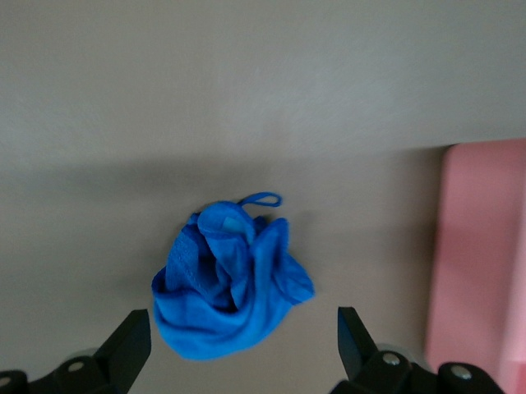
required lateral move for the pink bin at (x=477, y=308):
right
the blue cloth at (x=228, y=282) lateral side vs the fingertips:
left
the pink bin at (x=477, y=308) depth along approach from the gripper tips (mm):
66
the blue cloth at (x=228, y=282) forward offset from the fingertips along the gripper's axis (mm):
88
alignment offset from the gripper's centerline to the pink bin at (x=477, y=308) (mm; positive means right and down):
170, 30
